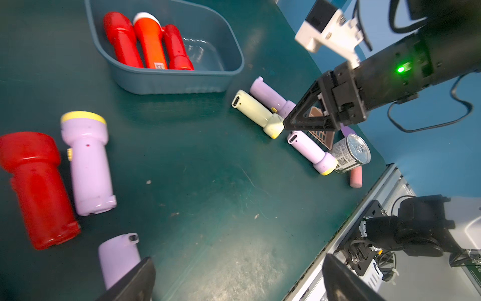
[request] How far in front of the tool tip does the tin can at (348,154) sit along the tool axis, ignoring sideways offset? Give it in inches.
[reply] I'd say 10.7 inches.
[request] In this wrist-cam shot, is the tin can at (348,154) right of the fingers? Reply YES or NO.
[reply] YES
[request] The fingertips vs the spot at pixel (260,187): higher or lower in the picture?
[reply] In the picture, the fingertips appear lower than the spot at pixel (260,187).
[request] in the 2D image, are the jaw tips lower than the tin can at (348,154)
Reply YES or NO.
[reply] YES.
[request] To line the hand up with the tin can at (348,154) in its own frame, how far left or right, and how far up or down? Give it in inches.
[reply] Move 9.7 inches right and 3.0 inches down.
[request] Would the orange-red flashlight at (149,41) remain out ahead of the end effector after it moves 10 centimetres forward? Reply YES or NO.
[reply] YES
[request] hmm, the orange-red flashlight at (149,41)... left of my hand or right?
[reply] Left, that's it.
